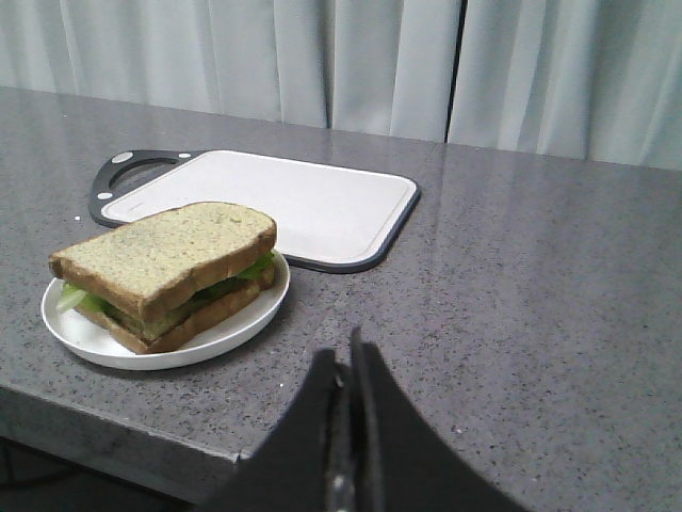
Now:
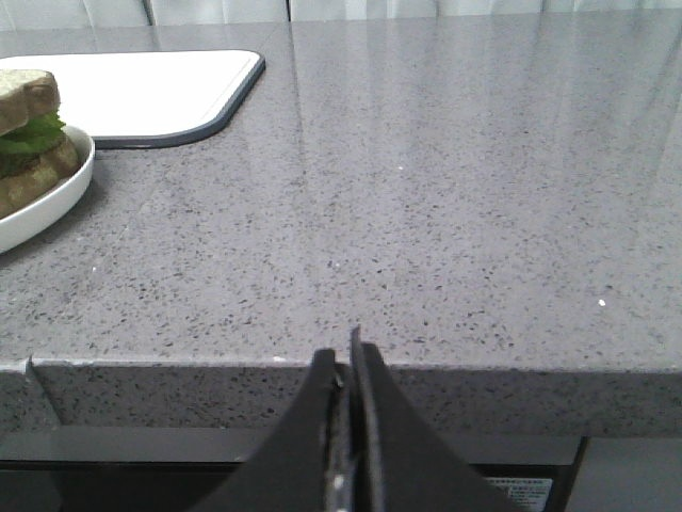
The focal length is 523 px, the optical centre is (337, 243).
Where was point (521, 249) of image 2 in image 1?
[614, 456]
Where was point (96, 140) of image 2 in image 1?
[288, 260]
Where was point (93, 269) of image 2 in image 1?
[281, 384]
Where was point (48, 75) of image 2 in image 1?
[273, 224]
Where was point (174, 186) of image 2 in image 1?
[340, 316]
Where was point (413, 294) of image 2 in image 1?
[516, 477]
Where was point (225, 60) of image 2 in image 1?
[387, 185]
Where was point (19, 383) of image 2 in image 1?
[229, 468]
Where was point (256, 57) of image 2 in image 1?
[413, 187]
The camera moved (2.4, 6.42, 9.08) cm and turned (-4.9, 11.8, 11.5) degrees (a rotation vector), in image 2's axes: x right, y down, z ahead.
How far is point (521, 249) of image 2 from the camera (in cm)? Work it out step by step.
Match in image 1: (614, 456)
Lens distortion: small
Corrected for the turn = (614, 456) rotated by (4.9, -11.8, -11.5) degrees = (511, 348)
Parallax in y = 348 - 249 = 99 px
Pixels from centre = 348 - 243 = 105 px
Depth = (focal length * move down - pixels from centre * move ahead) / parallax = (523 * 6.42 - 105 * 9.08) / 99 = (3357.66 - 953.4) / 99 = 2404.26 / 99 = 24.3 cm
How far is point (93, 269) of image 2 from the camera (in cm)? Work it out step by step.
Match in image 1: (281, 384)
Lens distortion: small
Corrected for the turn = (281, 384) rotated by (4.9, -11.8, -11.5) degrees = (197, 361)
Parallax in x = 197 - 93 = 104 px
Pixels from centre = 197 - 337 = -140 px
Depth = (focal length * move right - pixels from centre * move ahead) / parallax = (523 * 2.4 - (-140) * 9.08) / 104 = (1255.2 - (-1271.2)) / 104 = 2526.4 / 104 = 24.3 cm
